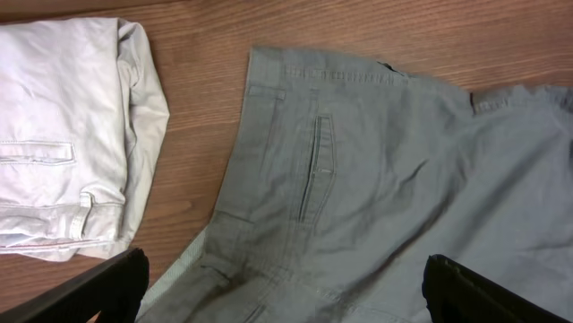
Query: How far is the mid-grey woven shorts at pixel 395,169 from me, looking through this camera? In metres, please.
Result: It's roughly 0.364 m from the lens.
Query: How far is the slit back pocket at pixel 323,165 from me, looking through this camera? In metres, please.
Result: It's roughly 0.363 m from the lens.
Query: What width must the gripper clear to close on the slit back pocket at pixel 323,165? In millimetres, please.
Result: Looks like 33 mm.
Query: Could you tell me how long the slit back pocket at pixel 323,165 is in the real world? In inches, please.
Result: Estimated 5.3 in.
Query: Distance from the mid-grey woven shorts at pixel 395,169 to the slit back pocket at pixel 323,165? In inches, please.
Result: About 3.5 in, straight-line.
